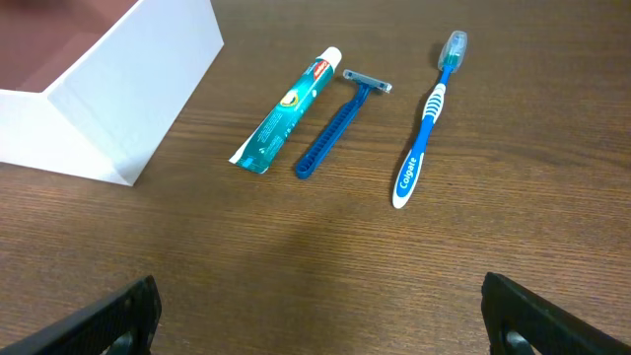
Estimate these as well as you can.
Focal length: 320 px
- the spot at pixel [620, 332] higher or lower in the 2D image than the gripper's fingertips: Lower
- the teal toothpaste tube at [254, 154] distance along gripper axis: 16 centimeters
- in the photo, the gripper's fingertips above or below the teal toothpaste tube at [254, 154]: Below
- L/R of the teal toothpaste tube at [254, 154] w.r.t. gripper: Left
